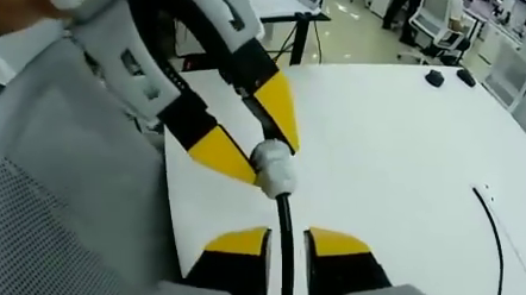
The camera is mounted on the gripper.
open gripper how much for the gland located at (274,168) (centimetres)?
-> 2.0 cm.
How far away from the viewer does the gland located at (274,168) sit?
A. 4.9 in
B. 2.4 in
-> A. 4.9 in
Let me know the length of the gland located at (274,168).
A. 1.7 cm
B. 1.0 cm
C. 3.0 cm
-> C. 3.0 cm
